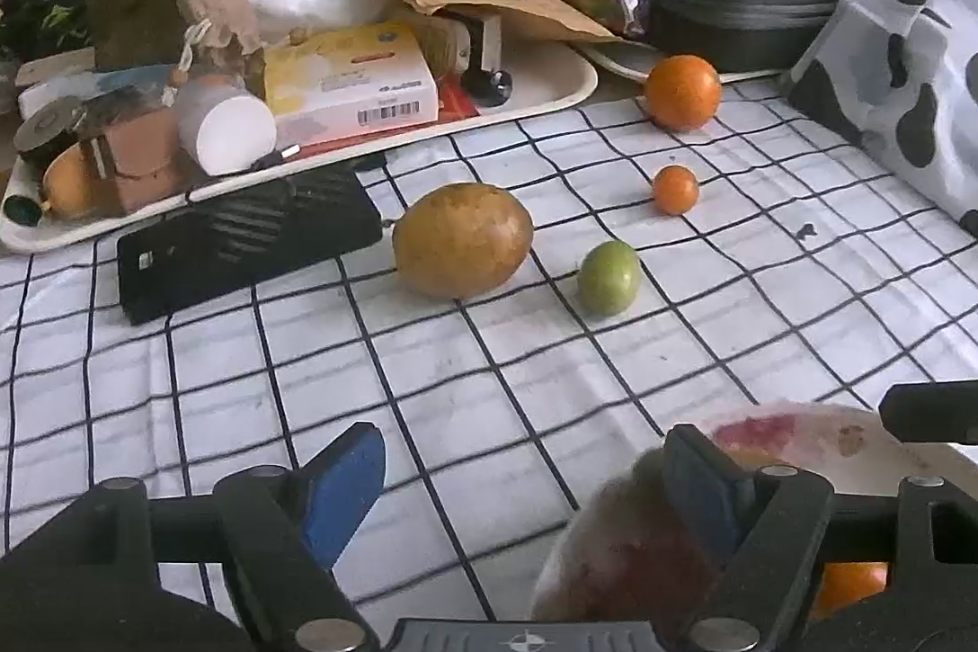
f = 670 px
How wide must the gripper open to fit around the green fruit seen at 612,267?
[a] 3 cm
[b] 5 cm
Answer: a
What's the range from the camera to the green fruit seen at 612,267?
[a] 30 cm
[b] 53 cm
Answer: a
